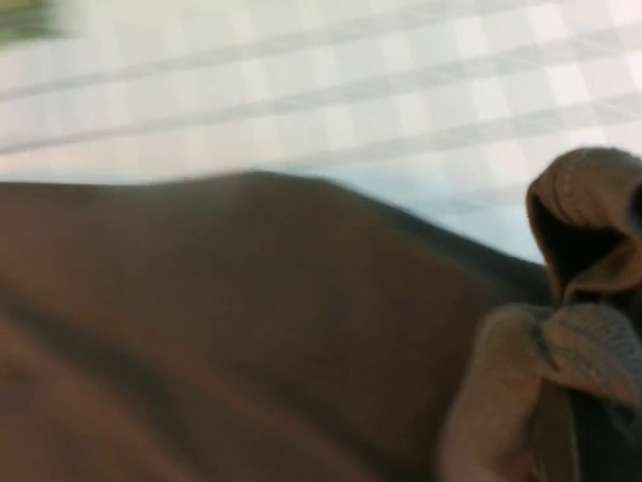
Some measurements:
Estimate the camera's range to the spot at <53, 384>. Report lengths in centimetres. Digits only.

37.1

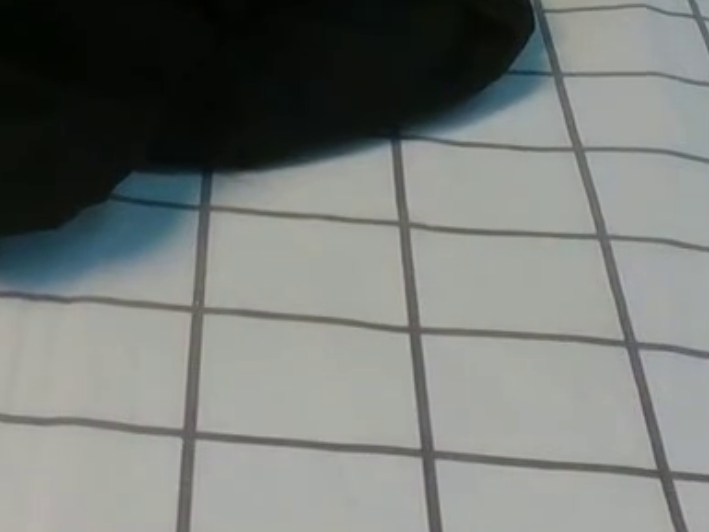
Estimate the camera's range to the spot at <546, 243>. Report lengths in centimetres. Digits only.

40.2

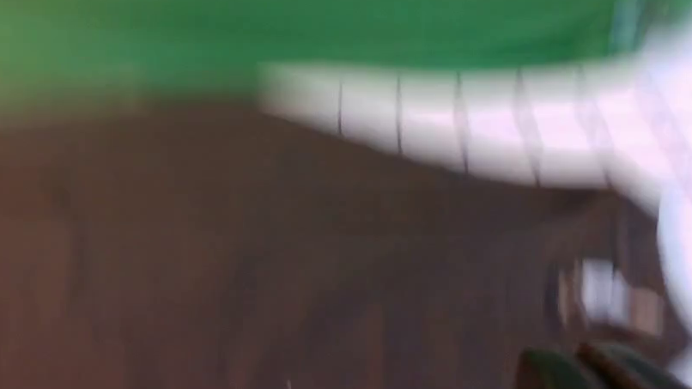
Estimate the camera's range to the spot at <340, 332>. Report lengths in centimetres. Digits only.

46.4

